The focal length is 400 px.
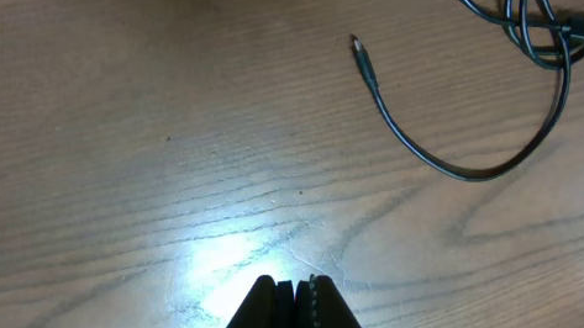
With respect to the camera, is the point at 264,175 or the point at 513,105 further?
the point at 513,105

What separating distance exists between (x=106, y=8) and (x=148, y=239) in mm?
141

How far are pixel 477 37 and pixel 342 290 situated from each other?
0.199m

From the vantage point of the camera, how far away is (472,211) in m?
0.293

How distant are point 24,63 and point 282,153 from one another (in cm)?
15.8

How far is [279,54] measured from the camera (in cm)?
25.0

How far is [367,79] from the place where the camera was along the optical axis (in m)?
0.261

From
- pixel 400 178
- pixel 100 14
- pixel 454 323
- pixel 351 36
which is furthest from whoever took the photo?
pixel 454 323

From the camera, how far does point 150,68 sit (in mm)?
238

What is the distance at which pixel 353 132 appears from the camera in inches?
10.51

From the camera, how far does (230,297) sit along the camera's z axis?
0.270 meters

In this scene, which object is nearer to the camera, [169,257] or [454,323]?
[169,257]

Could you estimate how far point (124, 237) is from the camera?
0.250m

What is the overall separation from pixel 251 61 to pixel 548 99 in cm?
21.9

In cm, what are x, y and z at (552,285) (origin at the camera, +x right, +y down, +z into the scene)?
(20.8, 9.7, 31.7)

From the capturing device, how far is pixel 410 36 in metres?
0.264

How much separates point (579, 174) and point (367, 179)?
174mm

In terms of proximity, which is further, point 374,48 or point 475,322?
point 475,322

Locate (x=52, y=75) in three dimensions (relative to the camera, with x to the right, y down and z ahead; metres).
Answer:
(-0.137, -0.051, 0.229)

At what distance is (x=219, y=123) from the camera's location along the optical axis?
25.0cm

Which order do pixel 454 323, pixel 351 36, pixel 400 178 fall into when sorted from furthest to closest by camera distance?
pixel 454 323 → pixel 400 178 → pixel 351 36

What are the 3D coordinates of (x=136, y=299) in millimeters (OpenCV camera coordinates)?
(-100, 87, 258)

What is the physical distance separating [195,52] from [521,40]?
0.728 ft
